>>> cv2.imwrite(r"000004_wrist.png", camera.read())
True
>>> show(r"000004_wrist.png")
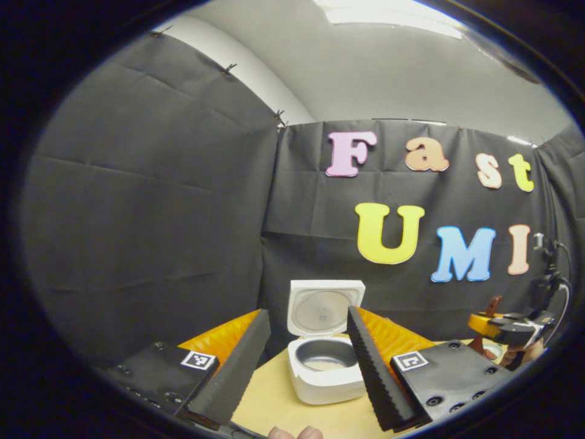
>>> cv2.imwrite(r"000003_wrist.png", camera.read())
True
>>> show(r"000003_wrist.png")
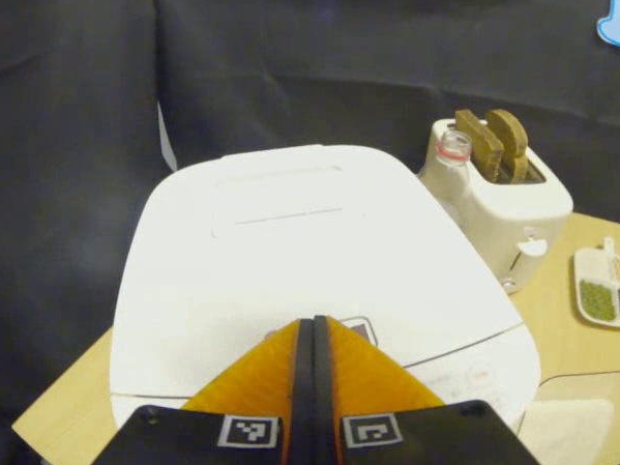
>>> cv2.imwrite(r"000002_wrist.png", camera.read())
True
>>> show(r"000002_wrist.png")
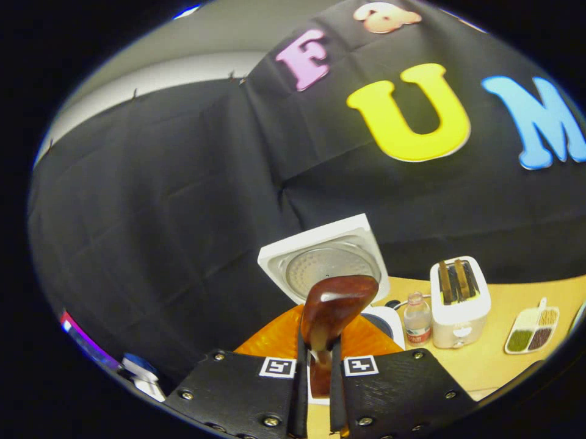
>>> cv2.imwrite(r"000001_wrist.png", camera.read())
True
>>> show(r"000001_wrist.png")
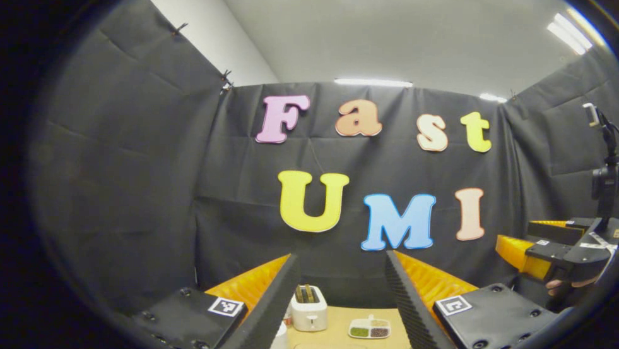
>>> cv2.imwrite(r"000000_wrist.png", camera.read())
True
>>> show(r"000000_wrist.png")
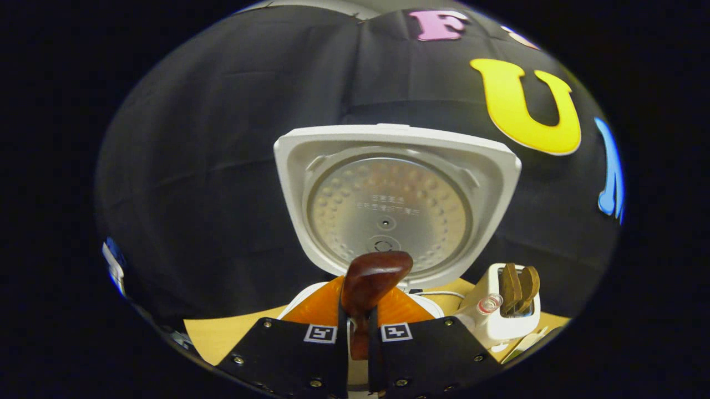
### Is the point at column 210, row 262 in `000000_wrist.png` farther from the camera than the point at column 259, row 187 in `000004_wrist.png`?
no

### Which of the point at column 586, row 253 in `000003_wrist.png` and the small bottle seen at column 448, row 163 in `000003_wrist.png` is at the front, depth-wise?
the small bottle seen at column 448, row 163 in `000003_wrist.png`

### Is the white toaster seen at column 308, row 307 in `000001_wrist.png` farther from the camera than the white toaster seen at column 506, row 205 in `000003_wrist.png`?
yes

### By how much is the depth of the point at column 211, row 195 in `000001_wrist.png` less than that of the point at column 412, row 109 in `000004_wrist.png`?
93.3 cm

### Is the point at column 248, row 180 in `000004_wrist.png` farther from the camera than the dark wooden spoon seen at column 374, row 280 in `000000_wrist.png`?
yes

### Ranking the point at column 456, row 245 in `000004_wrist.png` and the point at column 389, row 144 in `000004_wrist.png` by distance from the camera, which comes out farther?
the point at column 389, row 144 in `000004_wrist.png`

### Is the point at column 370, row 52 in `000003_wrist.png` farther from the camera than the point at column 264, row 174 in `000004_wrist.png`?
no

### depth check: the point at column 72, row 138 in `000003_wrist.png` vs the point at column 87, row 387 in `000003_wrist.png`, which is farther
the point at column 72, row 138 in `000003_wrist.png`

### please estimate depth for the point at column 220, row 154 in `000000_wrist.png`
53.2 cm

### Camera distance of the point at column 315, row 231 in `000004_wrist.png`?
106.1 cm

